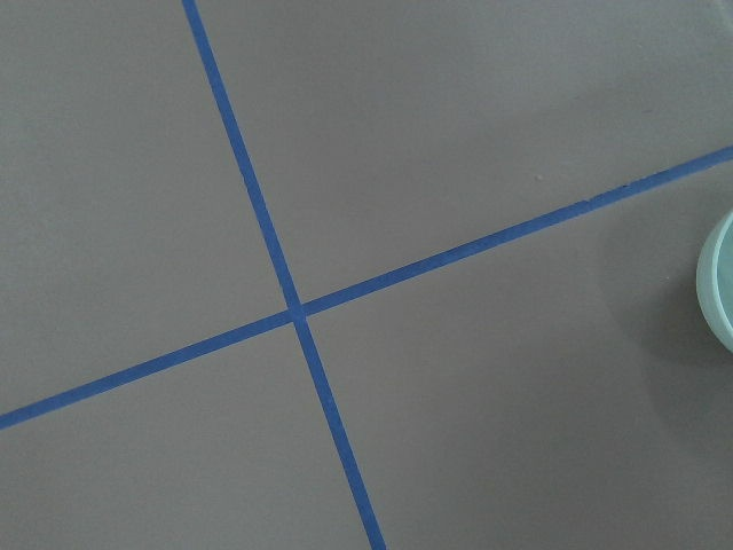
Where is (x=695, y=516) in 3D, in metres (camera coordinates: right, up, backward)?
(0.232, -0.168, -0.373)

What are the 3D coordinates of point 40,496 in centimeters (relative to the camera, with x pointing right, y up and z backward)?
(-23.3, -15.6, -37.9)

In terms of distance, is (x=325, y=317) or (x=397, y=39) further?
(x=397, y=39)

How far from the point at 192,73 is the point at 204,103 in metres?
0.026

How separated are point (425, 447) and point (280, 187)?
0.220 m

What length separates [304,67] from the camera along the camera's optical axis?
16.38 inches

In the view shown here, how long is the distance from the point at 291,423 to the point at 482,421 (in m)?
0.137

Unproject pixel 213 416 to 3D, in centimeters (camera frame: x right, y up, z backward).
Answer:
(-11.1, -10.0, -38.5)

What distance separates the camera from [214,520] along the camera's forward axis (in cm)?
37.6

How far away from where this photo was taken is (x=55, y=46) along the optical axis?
1.379ft

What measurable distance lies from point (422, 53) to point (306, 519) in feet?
1.177

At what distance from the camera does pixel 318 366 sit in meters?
0.388

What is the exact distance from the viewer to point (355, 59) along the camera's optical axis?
416mm

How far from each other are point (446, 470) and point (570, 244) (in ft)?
0.619

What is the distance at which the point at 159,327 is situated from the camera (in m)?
0.393

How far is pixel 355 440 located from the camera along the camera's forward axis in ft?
1.253

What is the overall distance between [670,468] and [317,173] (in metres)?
0.333

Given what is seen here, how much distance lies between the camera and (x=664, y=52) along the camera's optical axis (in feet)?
1.359

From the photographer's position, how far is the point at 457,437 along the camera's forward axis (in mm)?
381

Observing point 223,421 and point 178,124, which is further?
point 178,124
